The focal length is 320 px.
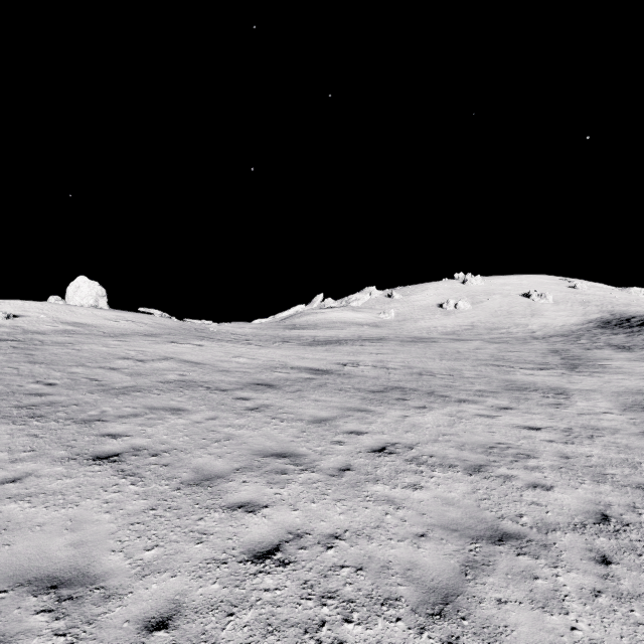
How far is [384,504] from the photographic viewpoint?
5641 millimetres

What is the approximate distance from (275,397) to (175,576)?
7440 mm

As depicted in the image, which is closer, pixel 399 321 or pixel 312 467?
pixel 312 467

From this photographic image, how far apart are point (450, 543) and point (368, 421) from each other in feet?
16.3

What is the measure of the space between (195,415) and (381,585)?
6.74 meters

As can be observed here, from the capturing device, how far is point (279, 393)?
11789 millimetres

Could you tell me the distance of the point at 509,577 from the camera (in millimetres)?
4227

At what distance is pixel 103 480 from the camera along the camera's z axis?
5641 millimetres

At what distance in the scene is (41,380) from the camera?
35.5ft

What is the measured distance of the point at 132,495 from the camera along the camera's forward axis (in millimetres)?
5293

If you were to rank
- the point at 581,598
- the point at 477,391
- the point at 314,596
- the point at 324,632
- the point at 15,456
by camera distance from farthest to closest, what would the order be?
the point at 477,391 > the point at 15,456 > the point at 581,598 > the point at 314,596 > the point at 324,632

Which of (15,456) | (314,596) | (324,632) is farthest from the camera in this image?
(15,456)

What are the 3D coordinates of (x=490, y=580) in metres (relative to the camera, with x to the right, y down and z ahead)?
(2.18, 3.33, 4.16)

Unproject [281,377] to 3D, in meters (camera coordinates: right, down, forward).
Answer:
(-1.80, 2.46, 14.20)

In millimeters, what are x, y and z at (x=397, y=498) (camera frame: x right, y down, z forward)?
(1382, 3214, 5859)

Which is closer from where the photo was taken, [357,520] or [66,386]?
[357,520]

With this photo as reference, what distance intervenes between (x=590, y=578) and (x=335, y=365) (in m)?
14.0

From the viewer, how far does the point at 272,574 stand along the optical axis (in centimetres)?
398

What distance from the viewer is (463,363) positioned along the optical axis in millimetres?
21672

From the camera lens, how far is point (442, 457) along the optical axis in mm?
7684

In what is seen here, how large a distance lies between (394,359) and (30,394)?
17935 millimetres

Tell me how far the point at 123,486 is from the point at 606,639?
6795 mm

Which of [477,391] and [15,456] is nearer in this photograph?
[15,456]
